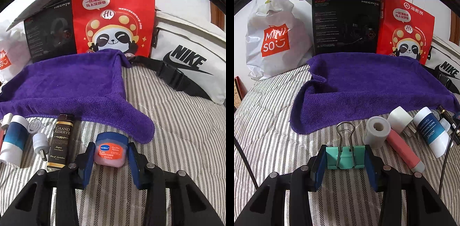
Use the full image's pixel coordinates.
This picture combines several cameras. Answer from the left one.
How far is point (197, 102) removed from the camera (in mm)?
189

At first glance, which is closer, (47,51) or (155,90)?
(155,90)

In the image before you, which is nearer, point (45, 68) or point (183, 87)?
point (183, 87)

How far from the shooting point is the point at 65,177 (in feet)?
0.189

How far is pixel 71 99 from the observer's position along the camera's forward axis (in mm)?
127

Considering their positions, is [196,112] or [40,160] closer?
[40,160]

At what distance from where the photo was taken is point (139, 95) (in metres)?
0.193

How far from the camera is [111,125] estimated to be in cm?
14.1

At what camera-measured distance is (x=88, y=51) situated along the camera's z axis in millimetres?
280

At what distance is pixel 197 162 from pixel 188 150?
0.024 m

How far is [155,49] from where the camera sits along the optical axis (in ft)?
0.838

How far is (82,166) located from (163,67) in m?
0.257

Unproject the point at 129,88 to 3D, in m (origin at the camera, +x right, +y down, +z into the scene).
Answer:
(0.033, -0.049, 0.207)

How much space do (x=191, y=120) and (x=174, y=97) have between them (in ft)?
0.208

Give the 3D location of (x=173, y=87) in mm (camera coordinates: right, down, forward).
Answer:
(138, -60, 211)

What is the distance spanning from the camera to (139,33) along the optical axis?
0.233 m

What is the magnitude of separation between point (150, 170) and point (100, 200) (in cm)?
6.3

